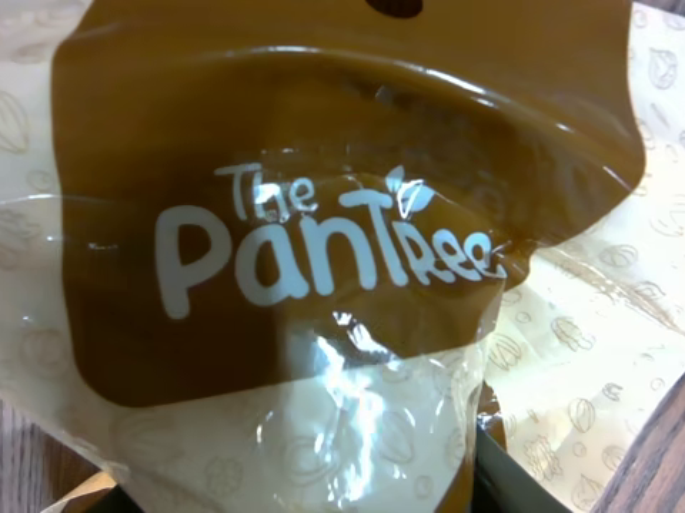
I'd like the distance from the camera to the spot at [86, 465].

10.5cm.

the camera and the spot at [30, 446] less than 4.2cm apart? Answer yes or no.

No.

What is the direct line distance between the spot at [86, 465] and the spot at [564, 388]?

10.6cm.

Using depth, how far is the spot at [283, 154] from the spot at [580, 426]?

7.9cm.

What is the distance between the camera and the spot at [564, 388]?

9.2cm.

